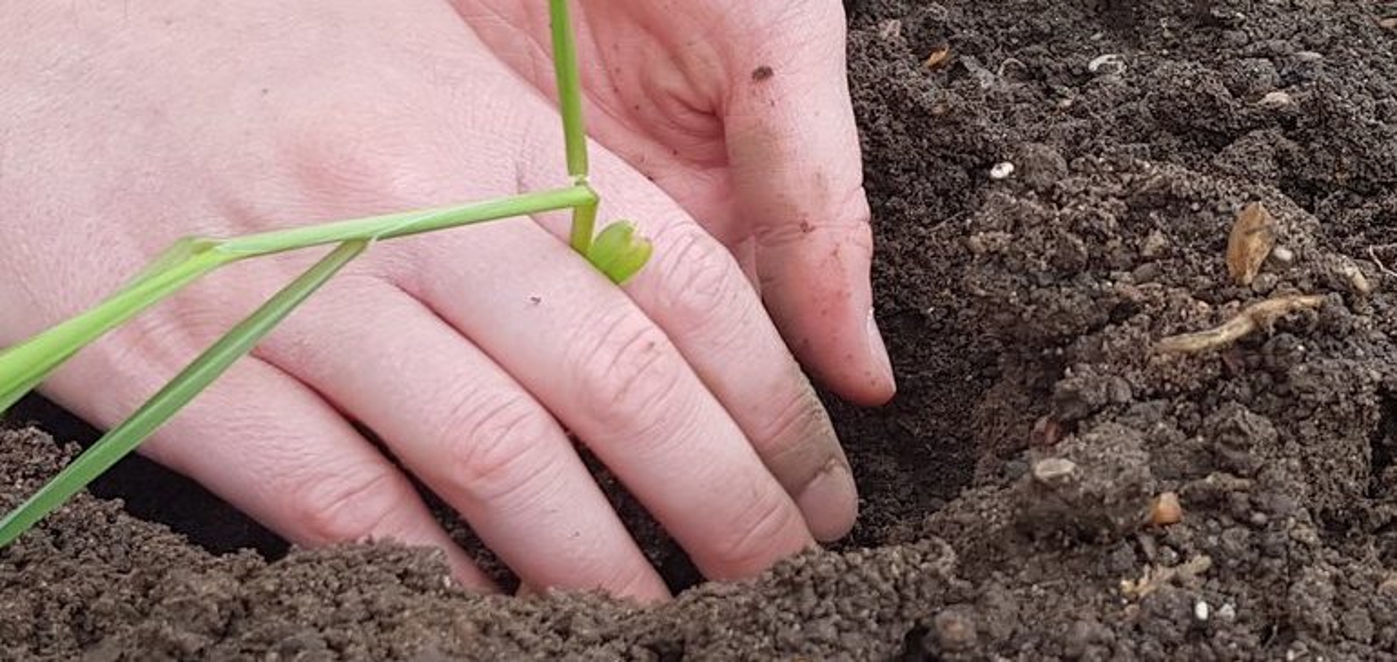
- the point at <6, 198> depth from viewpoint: 37.2 cm.
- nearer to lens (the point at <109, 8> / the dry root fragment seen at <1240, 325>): The dry root fragment seen at <1240, 325>.
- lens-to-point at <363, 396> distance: 35.2 cm.
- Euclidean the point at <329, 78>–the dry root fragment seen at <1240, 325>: 16.4 cm.
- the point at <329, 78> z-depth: 37.4 cm.
